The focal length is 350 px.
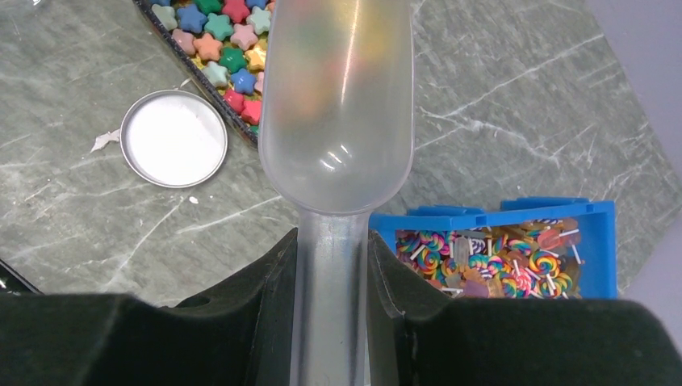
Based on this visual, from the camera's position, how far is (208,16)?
30.7cm

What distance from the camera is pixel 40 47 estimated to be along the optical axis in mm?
282

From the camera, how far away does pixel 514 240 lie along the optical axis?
14.34 inches

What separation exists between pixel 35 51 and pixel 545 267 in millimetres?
506

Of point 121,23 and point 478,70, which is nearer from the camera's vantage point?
point 121,23

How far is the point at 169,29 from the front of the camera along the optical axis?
0.980 feet

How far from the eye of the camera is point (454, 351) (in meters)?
0.031

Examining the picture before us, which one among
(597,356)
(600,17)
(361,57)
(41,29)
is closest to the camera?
(597,356)

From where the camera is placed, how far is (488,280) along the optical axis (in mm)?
361

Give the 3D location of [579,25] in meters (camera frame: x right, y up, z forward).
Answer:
(0.337, 0.237, 0.484)

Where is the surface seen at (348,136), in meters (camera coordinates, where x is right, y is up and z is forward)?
(0.002, 0.019, 0.117)

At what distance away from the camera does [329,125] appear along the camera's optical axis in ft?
0.381

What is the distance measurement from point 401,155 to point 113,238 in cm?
28.5

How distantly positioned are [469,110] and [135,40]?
357 millimetres

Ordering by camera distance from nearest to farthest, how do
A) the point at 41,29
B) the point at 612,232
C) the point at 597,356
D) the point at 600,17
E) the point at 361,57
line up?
the point at 597,356, the point at 361,57, the point at 41,29, the point at 612,232, the point at 600,17

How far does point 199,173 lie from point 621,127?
592mm

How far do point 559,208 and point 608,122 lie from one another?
291 millimetres

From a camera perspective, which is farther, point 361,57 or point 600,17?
point 600,17

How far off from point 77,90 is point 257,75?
14.8 centimetres

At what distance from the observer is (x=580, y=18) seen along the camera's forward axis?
19.13 inches

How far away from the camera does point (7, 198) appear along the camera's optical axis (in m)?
0.277

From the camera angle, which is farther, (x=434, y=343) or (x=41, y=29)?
(x=41, y=29)

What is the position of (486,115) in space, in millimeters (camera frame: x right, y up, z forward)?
(181, 97, 432)
